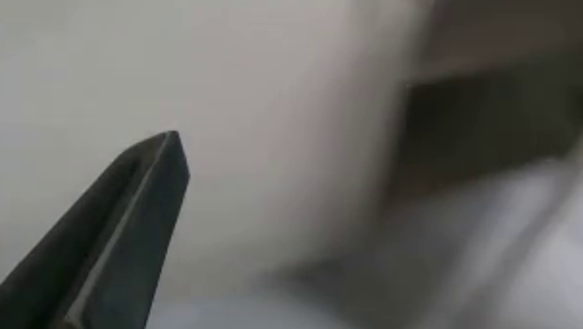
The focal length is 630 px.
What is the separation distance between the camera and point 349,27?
0.504m

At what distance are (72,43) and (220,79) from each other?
4.45 inches

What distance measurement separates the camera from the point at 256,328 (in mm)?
895

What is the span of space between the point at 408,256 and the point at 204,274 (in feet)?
1.187

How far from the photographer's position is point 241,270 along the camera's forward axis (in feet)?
2.593

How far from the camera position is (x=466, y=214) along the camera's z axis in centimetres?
103.4

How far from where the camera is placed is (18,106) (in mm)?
453

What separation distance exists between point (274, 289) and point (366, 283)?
141 mm

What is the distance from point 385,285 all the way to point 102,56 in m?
0.632

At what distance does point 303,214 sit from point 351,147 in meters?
0.119

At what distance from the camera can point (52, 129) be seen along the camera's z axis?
1.582 ft

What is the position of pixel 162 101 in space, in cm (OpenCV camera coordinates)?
(-9.6, -4.8, 49.7)

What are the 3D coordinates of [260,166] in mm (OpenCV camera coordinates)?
(-27, 2, 615)

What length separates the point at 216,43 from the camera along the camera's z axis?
18.48 inches

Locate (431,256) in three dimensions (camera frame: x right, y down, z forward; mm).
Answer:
(227, 148, 988)

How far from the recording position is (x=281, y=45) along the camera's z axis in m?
0.494

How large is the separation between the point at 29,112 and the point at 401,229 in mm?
659

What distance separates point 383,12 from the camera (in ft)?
1.654
